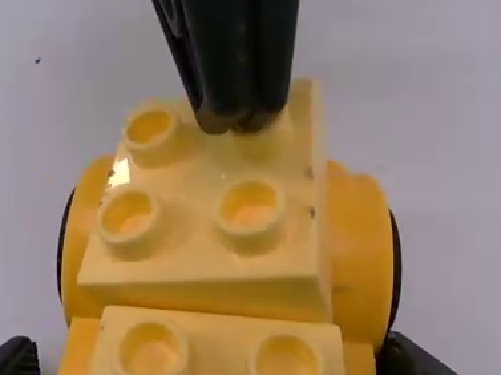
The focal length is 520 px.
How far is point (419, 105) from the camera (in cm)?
15.4
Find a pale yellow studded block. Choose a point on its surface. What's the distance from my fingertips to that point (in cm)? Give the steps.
Where the fingertips would meet: at (206, 365), depth ~ 9.5 cm
Pale yellow studded block: at (207, 226), depth ~ 7.5 cm
Forward = object depth - fingertip depth = 7.5 - 9.5 = -2.0 cm
Right of the fingertips ~ 0.0 cm
Down from the fingertips ~ -2.7 cm
Straight-line distance = sqrt(forward**2 + right**2 + down**2) = sqrt((-2.0)**2 + 0.0**2 + (-2.7)**2) = 3.4 cm
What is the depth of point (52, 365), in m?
0.105
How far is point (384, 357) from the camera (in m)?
0.089
